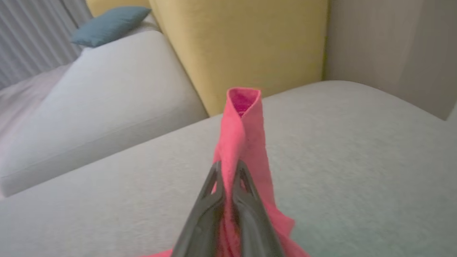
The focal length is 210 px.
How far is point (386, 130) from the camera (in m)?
0.265
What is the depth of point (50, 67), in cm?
295.2
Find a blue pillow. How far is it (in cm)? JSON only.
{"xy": [105, 29], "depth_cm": 128.8}
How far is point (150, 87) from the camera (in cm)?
59.5
